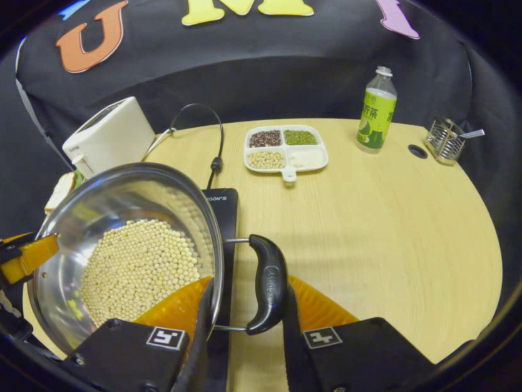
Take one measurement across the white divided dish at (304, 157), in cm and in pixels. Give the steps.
Physical size ~ 16.2 cm
Opposite edges: (243, 153), (327, 153)
Size in the image = 327 - 243 = 84 px
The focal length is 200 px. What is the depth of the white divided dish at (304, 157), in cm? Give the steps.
Depth = focal length * physical size / size in the image = 200 * 16.2 / 84 = 38.6 cm
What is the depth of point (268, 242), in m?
0.134
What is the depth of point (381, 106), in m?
0.258
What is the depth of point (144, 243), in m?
0.216
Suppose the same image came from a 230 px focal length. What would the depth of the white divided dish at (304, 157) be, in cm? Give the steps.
Depth = focal length * physical size / size in the image = 230 * 16.2 / 84 = 44.4 cm
